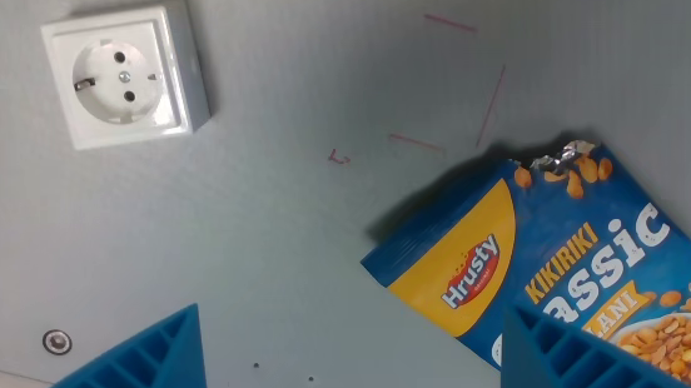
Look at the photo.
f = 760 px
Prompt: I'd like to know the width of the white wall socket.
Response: 2.8 inches

